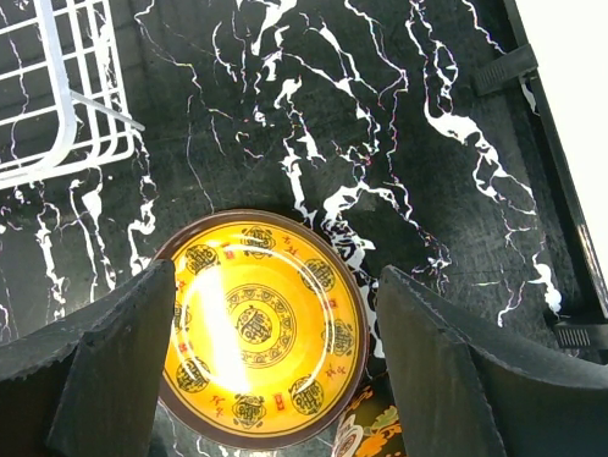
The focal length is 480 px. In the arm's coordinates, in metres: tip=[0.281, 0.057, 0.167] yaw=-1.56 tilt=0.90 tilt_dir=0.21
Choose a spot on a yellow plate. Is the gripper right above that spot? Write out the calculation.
Yellow plate: pixel (265, 357)
Going straight down, the gripper lands at: (332, 249)
Gap right in the image ≈ -0.046 m
Gap up in the image ≈ -0.071 m
Image right, in the arm's axes = (cos(yaw), sin(yaw)) = (cos(-1.56), sin(-1.56)) = (0.011, -1.000)
Image up, in the arm's axes = (-sin(yaw), cos(yaw)) = (1.000, 0.011)
Move = gap right × image right + gap up × image up = -0.046 × (0.011, -1.000) + (-0.071) × (1.000, 0.011) = (-0.072, 0.045) m
Target = tip + move = (0.281, 0.057) + (-0.072, 0.045) = (0.209, 0.102) m
Distance to move = √((-0.072)² + 0.045²) = 0.085 m
Lined up (within 0.02 m)? 0.085 ≥ 0.02, so no
